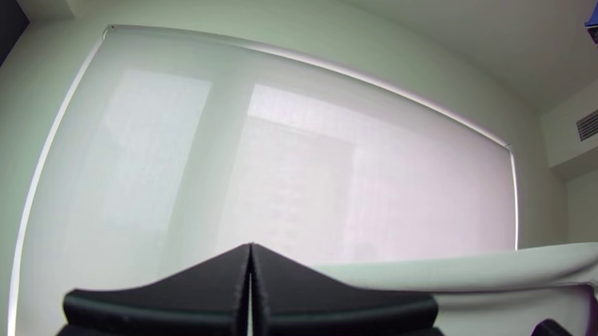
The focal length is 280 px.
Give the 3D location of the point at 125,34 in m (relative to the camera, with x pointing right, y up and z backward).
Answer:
(-0.617, 0.511, -0.790)

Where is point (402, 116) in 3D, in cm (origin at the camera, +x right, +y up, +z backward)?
(36.5, 17.9, -91.1)

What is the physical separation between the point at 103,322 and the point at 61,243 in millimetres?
854

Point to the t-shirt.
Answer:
(492, 273)

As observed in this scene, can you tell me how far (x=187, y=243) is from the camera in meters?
0.65

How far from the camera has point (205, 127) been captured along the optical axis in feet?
2.47

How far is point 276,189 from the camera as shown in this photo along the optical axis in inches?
29.38

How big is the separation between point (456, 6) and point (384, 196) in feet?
2.69

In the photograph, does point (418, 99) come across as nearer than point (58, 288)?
No

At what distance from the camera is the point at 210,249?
26.11 inches

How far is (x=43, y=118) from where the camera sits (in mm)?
625

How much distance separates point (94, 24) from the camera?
75.6 cm

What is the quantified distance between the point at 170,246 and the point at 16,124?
0.78 meters

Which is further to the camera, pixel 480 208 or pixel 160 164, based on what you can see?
pixel 480 208

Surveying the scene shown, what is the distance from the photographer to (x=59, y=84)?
664 mm

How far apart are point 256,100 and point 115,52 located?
0.55 meters

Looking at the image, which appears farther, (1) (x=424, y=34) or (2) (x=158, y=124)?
(1) (x=424, y=34)

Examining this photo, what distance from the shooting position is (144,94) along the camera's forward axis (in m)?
0.74
